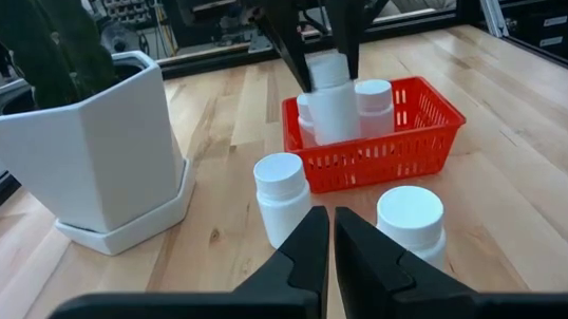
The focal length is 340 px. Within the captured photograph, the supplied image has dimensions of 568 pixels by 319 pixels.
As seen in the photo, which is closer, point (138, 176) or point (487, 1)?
point (138, 176)

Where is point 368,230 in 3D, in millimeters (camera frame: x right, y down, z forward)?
(21, 18, 85)

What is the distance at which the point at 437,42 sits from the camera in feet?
2.09

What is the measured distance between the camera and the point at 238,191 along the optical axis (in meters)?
0.35

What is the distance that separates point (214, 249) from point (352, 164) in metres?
0.14

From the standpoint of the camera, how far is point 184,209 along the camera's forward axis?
0.34m

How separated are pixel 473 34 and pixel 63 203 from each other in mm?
714

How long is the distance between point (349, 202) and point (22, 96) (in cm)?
30.1

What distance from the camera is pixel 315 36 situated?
27.63 inches

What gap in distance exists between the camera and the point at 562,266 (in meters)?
0.22

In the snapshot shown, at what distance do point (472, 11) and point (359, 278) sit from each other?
0.77 metres

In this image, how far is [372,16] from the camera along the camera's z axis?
70.7 cm

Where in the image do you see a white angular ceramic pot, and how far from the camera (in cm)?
[96, 149], 27.0 cm

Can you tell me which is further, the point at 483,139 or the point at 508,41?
the point at 508,41

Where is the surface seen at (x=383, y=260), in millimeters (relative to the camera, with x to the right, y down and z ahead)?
(20, 20, 68)

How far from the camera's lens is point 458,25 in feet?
2.30

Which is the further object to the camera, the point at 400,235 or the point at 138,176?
the point at 138,176

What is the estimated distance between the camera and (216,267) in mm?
276
